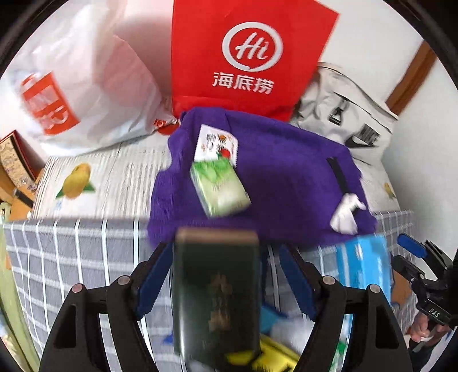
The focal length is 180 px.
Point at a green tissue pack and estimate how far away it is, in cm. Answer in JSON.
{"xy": [221, 193], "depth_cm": 20.9}
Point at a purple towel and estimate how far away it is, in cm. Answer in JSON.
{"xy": [285, 173], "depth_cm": 28.0}
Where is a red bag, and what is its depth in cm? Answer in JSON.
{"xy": [250, 56], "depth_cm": 18.9}
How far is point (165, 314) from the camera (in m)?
0.162
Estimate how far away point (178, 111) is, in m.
0.281
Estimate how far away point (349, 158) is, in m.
0.298
